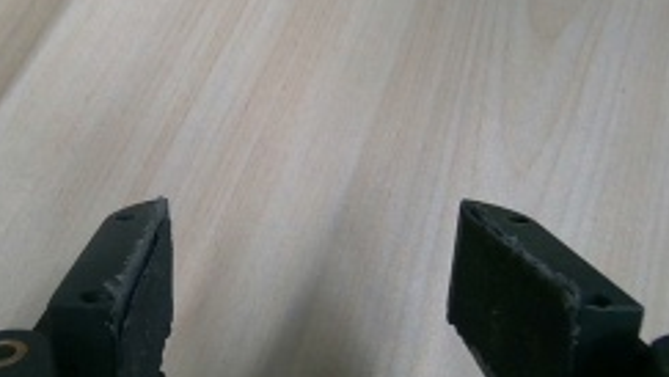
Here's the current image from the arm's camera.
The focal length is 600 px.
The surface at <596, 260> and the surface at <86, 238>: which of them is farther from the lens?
surface at <596, 260>

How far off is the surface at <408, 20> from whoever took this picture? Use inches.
6.5

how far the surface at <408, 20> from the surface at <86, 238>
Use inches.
4.0

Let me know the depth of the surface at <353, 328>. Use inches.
5.1

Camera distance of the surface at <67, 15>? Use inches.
5.5

